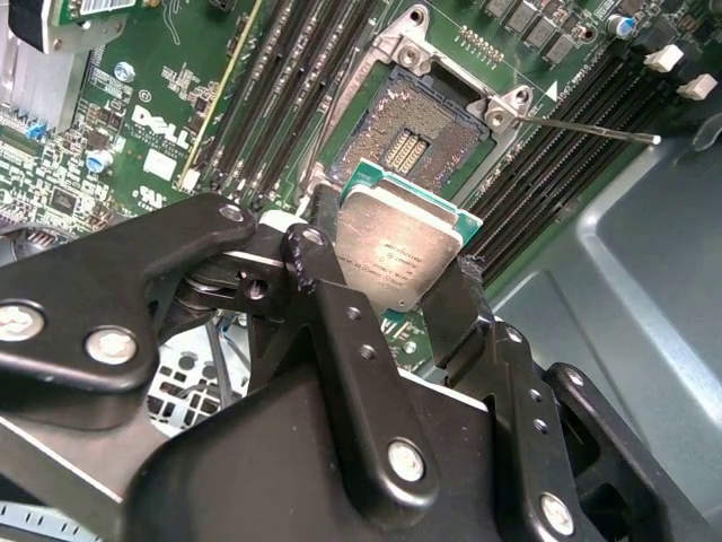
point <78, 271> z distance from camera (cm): 7.1
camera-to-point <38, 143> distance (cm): 20.7
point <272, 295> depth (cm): 11.1
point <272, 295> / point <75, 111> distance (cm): 15.7
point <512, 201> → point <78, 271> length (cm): 19.2
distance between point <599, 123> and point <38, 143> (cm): 25.7
